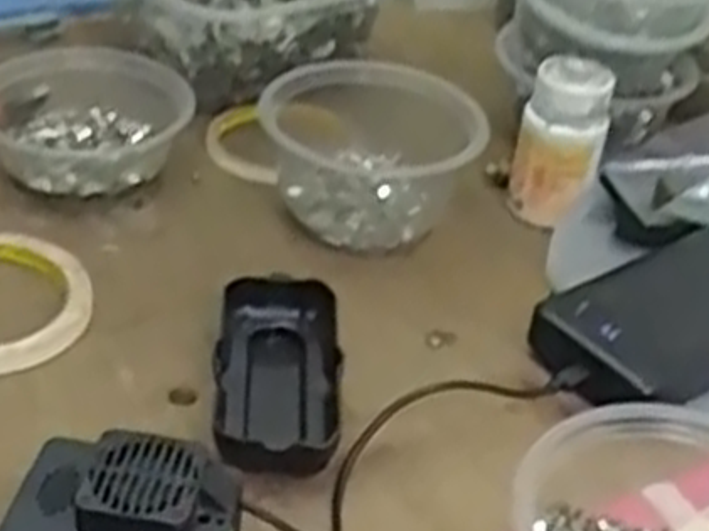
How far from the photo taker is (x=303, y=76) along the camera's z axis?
2.040 feet

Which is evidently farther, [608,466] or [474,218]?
[474,218]

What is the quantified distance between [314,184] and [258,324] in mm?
111

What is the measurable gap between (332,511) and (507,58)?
32.1 cm

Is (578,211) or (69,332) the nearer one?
(69,332)

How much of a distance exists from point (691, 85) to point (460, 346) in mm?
230

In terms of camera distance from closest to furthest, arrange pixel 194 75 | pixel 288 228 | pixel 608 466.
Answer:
pixel 608 466 → pixel 288 228 → pixel 194 75

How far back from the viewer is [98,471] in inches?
16.68

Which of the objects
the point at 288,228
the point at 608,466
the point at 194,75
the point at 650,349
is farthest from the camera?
the point at 194,75

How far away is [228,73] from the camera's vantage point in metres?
0.694

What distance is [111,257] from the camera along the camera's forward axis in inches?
23.91

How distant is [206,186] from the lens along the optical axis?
644mm

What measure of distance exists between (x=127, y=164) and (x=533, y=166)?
0.692 ft

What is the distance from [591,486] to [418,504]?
0.224 ft

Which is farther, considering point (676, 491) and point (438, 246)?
point (438, 246)

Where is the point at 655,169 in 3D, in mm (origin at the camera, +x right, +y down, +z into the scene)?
(168, -53, 687)

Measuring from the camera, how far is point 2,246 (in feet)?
1.902

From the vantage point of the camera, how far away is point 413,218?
0.637 metres

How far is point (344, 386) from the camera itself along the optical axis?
0.527 meters

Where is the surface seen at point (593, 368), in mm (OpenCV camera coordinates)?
(105, 45, 541)

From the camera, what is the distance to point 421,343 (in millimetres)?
571

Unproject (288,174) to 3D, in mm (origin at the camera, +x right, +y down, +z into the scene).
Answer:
(-34, -47, 637)

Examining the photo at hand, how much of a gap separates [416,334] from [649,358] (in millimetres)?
105
